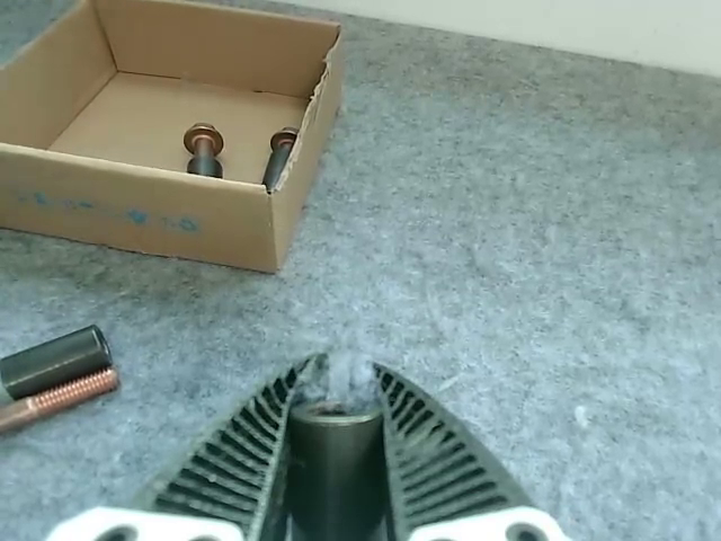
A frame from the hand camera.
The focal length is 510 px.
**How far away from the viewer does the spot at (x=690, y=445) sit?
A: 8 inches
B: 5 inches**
A

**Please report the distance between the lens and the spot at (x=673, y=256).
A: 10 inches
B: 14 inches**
A

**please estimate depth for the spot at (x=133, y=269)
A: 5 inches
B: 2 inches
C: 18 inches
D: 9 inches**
D

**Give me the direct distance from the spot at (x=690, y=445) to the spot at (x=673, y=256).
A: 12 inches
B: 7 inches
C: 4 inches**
C

